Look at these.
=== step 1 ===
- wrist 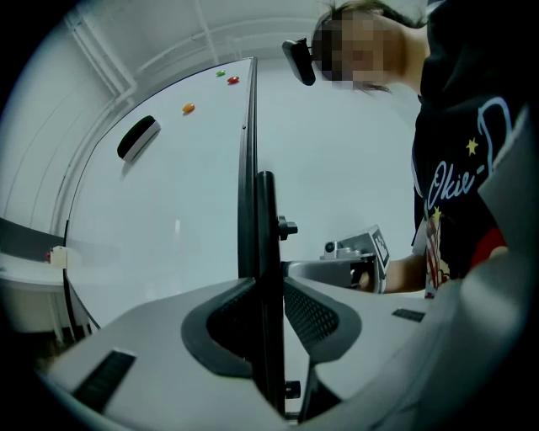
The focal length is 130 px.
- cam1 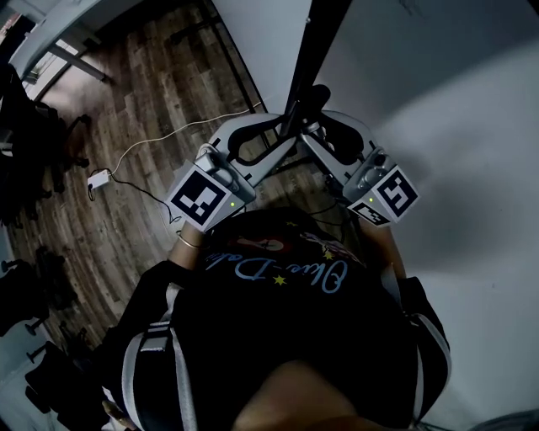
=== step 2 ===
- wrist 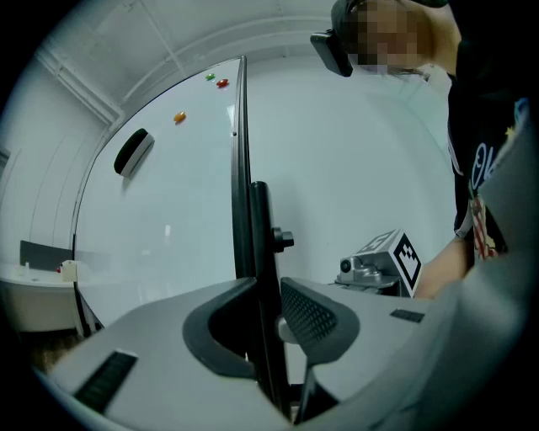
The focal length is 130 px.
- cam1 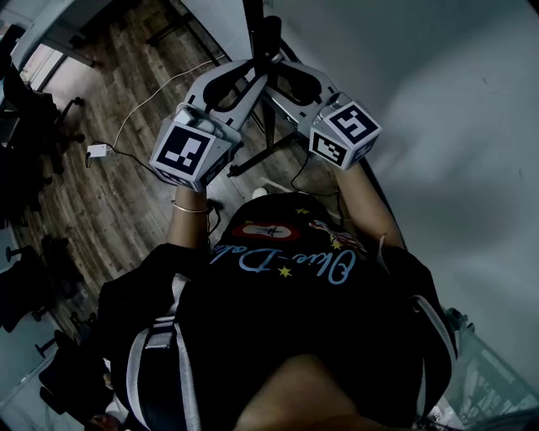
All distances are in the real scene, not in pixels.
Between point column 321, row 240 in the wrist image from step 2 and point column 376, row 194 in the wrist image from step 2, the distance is 36 centimeters.
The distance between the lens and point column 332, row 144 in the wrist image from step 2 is 61 centimeters.
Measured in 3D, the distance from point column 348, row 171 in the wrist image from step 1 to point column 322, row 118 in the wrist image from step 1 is 39 centimeters.
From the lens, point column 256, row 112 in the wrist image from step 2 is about 78 centimeters away.
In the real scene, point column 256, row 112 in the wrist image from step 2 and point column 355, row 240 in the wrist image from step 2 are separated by 103 centimeters, point to point.
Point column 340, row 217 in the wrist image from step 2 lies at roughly 52 centimeters from the camera.
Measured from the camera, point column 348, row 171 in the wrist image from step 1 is 52 centimeters away.
